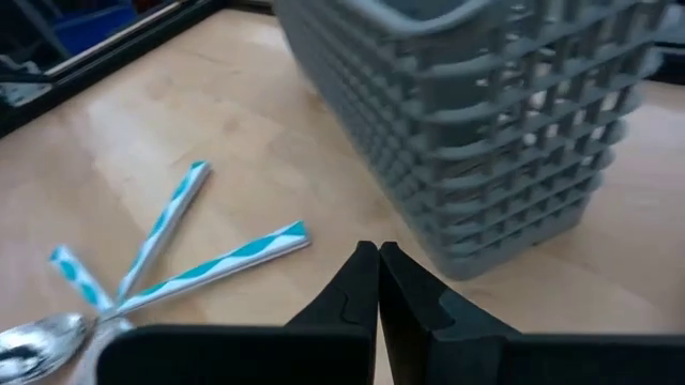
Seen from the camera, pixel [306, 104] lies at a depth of 33 cm.
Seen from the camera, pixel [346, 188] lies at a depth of 24 cm.
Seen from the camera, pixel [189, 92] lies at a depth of 42 cm.
